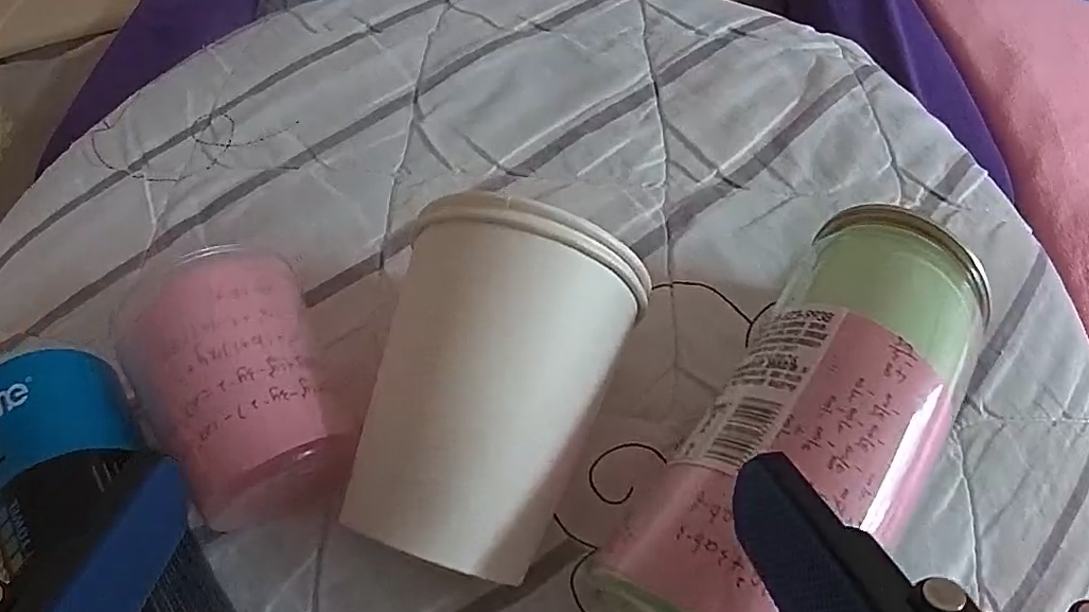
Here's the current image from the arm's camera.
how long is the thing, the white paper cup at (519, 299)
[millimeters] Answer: 93
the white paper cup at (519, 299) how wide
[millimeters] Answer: 58
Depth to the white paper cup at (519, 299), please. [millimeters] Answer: 163
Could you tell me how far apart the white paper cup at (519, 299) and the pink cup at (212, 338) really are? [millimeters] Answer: 85
